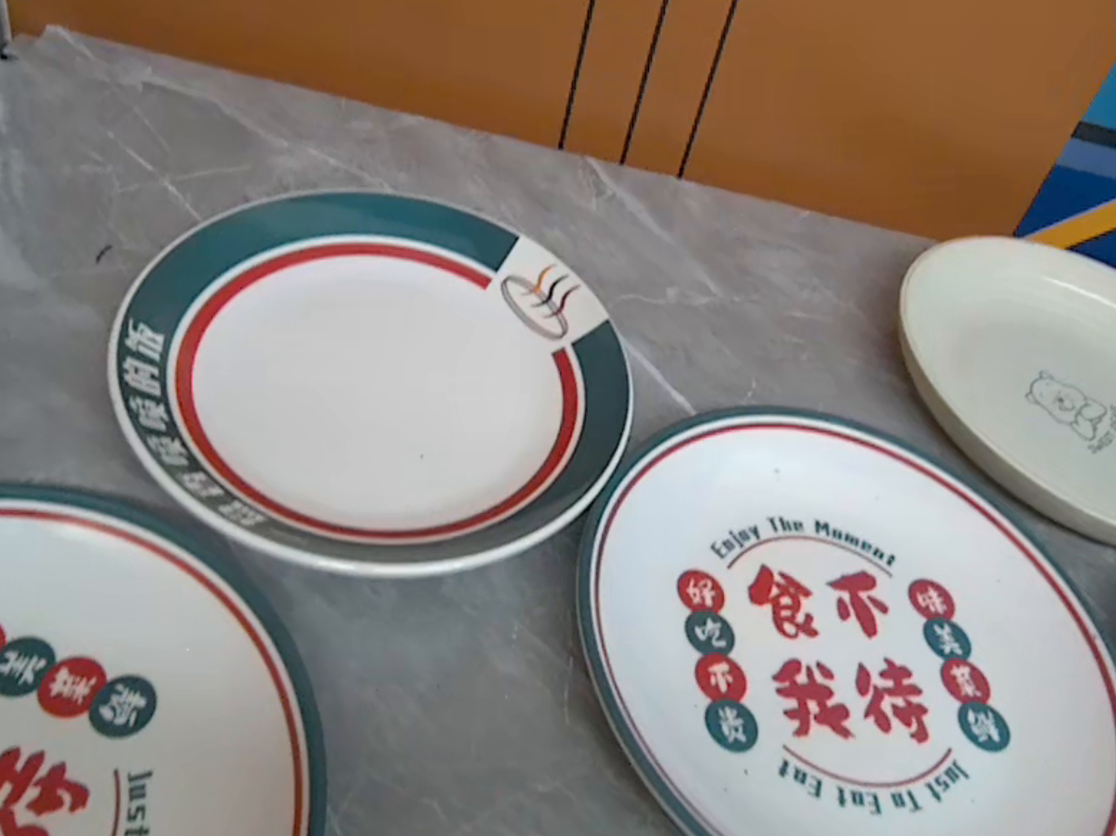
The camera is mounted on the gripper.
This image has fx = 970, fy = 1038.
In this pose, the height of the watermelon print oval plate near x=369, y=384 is 20mm.
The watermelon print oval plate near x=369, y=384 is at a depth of 392mm.
